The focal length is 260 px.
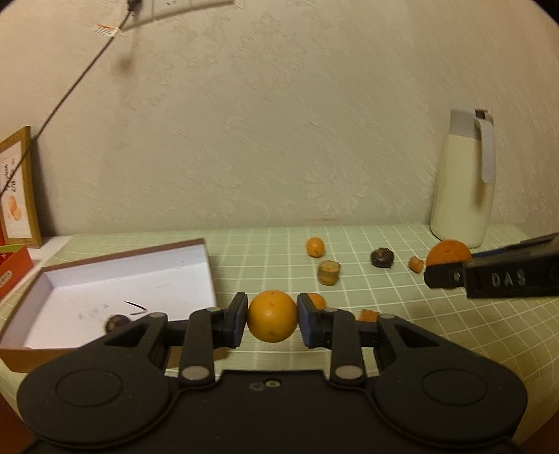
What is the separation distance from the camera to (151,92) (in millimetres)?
439

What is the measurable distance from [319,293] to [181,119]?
1.383ft

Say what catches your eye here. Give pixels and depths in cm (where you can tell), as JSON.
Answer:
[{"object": "thin dark cable", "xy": [72, 88]}, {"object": "open box", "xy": [115, 300], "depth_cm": 33.0}]

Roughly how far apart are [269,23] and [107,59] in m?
0.369

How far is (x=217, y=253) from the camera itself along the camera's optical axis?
456 mm

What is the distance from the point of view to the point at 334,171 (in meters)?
0.511

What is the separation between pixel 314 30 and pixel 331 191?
34.1cm

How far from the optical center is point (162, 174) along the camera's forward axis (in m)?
0.518

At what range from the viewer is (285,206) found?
0.546 meters

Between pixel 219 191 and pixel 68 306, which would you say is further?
pixel 219 191

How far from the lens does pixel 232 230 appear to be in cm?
52.8

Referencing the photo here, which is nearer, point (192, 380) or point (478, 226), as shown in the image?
point (192, 380)

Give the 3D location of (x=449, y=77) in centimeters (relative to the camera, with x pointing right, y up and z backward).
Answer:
(38.6, 35.4, -39.5)

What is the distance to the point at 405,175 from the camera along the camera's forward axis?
1.656 ft

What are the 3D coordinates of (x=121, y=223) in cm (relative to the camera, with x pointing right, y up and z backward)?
(-38.1, 3.3, -56.8)

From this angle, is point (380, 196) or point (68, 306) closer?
point (68, 306)

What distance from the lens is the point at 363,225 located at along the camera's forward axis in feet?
1.728

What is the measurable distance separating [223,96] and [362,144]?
0.294 meters
